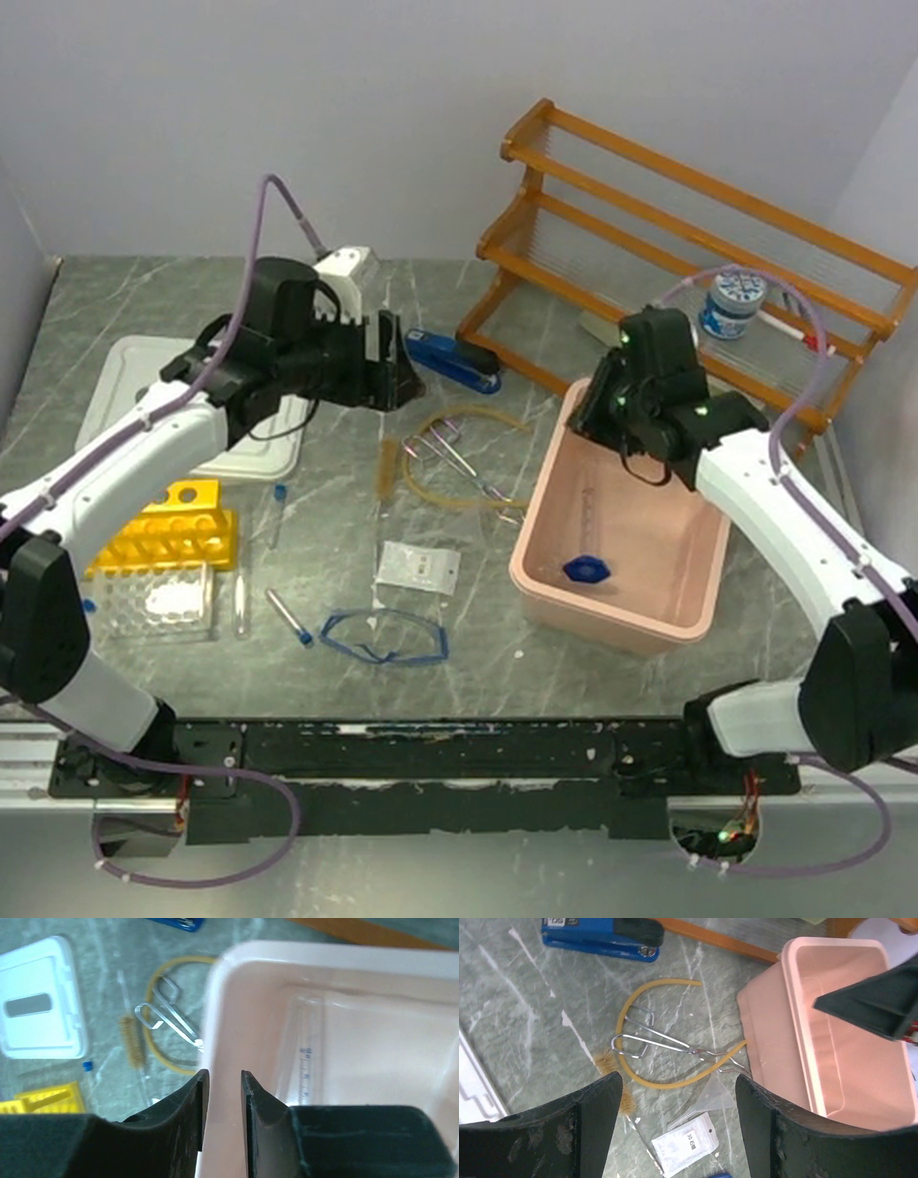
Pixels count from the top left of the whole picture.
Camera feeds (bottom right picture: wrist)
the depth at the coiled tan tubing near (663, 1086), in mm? 335 mm.
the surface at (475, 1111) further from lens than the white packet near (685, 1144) Nope.
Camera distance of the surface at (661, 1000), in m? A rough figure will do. 0.35 m.
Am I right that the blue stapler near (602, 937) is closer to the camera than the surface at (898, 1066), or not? Yep.
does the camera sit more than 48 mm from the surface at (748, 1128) Yep.
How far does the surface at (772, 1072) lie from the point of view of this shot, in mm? 340 mm.
